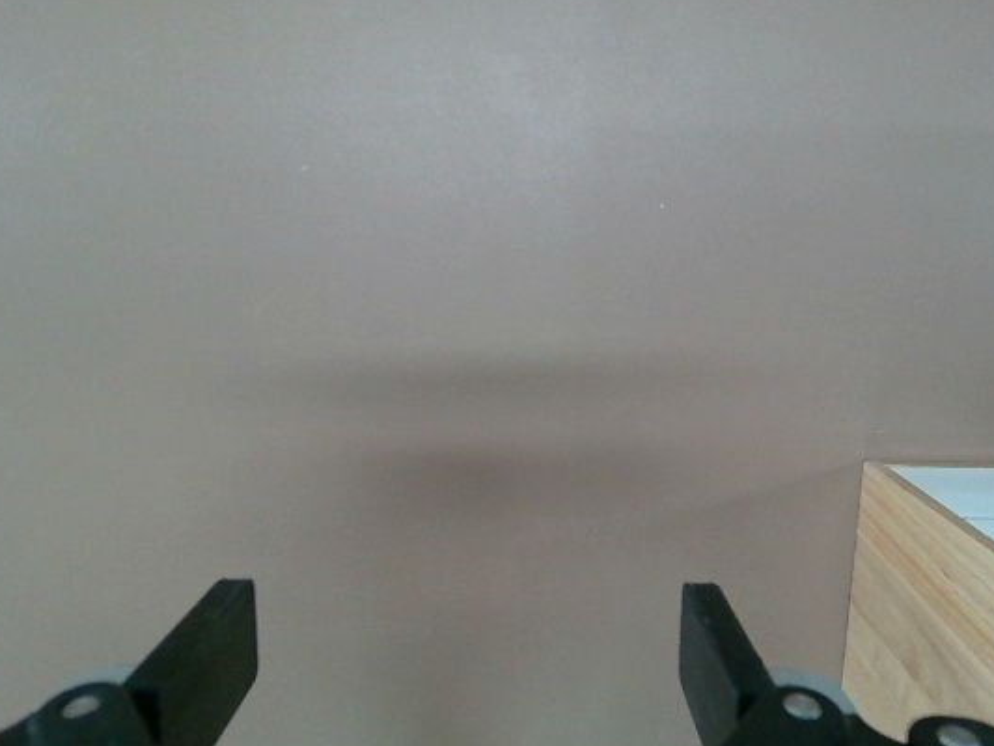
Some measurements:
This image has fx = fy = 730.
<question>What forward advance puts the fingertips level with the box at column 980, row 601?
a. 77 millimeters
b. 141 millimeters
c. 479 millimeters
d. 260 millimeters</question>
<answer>d</answer>
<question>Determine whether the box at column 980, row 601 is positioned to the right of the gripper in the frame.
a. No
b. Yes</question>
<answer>b</answer>
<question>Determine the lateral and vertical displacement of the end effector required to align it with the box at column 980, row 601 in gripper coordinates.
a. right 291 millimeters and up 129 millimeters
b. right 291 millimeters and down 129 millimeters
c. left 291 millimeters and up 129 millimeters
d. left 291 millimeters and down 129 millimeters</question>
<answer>b</answer>
